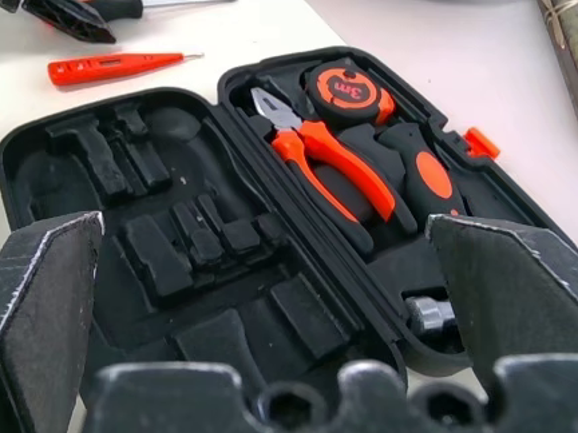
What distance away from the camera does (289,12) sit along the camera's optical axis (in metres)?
0.496

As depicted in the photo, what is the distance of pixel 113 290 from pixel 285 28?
0.305 meters

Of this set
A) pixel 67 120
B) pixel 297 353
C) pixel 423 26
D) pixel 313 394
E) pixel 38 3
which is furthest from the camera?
pixel 423 26

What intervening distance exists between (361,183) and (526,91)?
0.783ft

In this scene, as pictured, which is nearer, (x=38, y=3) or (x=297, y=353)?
(x=297, y=353)

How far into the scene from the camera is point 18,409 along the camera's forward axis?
2.30 inches

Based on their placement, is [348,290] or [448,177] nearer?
[348,290]

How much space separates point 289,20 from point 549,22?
27.2 cm

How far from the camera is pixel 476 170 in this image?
0.365 m

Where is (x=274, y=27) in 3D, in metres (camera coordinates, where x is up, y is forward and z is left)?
(0.170, 0.477, 0.013)

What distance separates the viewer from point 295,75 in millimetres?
396

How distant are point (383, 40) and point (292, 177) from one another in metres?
0.239

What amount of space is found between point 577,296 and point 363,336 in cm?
21.5

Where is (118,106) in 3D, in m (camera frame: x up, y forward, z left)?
(0.072, 0.335, 0.111)

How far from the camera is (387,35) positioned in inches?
19.90

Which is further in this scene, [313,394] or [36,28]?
[36,28]

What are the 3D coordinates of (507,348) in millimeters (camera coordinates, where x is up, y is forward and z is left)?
(-19, 81, -32)

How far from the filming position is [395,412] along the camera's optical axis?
48 mm

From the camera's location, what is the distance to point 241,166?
12.84 inches

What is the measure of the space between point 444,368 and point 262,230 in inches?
4.61

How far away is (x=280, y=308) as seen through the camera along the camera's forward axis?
280mm

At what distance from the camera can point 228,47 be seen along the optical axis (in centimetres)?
44.4

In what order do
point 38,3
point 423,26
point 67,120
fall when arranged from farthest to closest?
point 423,26 > point 38,3 > point 67,120
